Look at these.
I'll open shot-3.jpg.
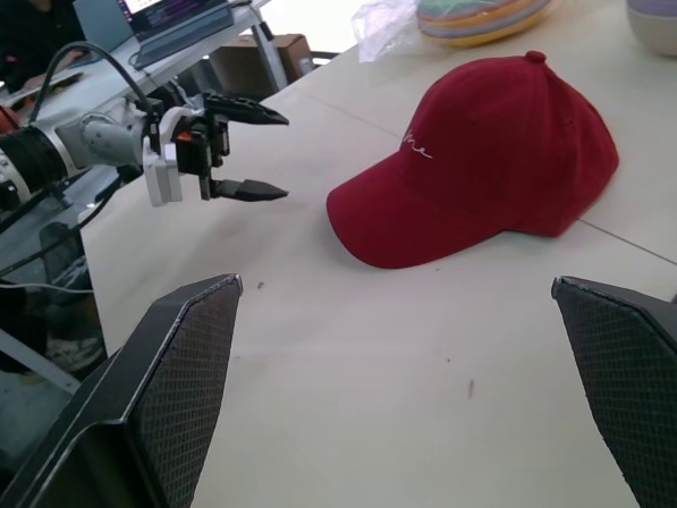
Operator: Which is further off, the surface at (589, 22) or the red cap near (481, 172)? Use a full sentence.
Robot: From the camera's viewpoint, the farther of the surface at (589, 22) and the red cap near (481, 172) is the surface at (589, 22).
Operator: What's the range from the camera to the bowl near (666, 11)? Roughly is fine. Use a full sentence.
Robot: From the look of it, the bowl near (666, 11) is 42 cm from the camera.
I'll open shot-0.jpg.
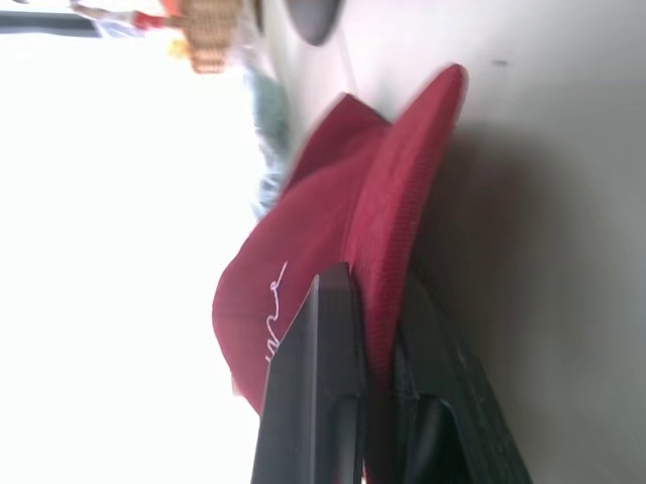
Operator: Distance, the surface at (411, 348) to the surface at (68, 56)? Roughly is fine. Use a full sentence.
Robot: Measured point to point, the surface at (411, 348) and the surface at (68, 56) are 93 cm apart.
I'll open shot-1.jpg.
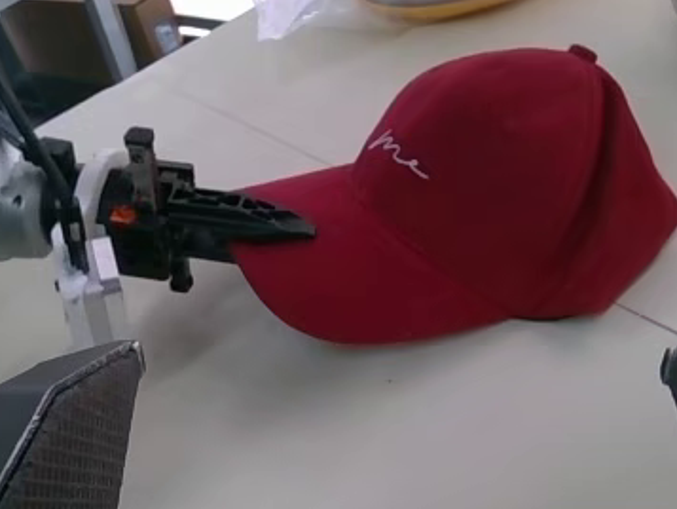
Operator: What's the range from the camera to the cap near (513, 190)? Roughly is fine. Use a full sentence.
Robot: The z-distance from the camera to the cap near (513, 190) is 38 cm.
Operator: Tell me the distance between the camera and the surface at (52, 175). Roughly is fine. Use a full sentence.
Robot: From where the picture was taken, the surface at (52, 175) is about 35 cm away.
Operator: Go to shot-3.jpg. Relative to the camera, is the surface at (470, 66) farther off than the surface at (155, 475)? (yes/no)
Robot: Yes.
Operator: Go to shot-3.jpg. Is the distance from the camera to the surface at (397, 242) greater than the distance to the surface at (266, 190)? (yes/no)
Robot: No.
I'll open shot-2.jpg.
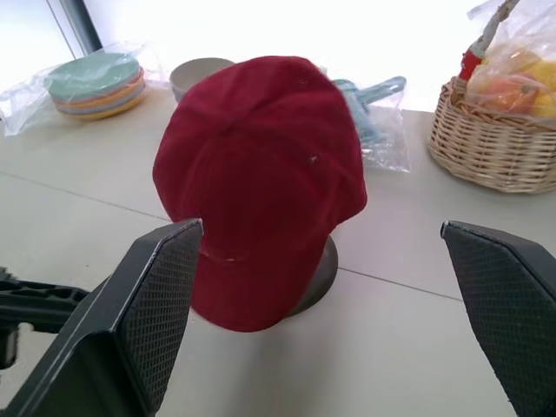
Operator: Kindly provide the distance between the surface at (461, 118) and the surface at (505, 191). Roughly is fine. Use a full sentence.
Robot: The surface at (461, 118) and the surface at (505, 191) are 11 cm apart.
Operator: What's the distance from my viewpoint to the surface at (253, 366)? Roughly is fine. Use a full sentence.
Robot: The camera sees the surface at (253, 366) at a depth of 31 cm.
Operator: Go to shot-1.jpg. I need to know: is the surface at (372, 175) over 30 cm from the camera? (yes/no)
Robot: Yes.
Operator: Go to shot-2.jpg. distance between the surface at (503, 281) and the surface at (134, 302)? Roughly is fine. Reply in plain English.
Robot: Straight-line distance, the surface at (503, 281) to the surface at (134, 302): 8 cm.
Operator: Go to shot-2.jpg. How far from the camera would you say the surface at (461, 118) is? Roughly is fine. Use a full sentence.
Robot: The z-distance from the camera to the surface at (461, 118) is 43 cm.
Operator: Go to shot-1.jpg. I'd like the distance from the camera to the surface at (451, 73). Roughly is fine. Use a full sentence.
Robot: The distance between the lens and the surface at (451, 73) is 39 cm.
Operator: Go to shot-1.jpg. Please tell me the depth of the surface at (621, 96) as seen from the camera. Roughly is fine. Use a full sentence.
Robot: Relative to the camera, the surface at (621, 96) sits at a depth of 39 cm.
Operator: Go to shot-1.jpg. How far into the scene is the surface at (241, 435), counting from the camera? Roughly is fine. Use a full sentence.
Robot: Looking through the camera, the surface at (241, 435) is about 37 cm away.
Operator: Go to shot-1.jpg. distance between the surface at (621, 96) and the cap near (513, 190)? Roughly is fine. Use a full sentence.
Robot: The surface at (621, 96) and the cap near (513, 190) sit about 8 cm from each other.
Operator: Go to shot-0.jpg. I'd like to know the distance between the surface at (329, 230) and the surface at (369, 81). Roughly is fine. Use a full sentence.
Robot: The straight-line distance between the surface at (329, 230) and the surface at (369, 81) is 9 cm.
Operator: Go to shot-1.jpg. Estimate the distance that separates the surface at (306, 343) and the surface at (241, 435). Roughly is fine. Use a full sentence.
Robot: The distance from the surface at (306, 343) to the surface at (241, 435) is 7 cm.
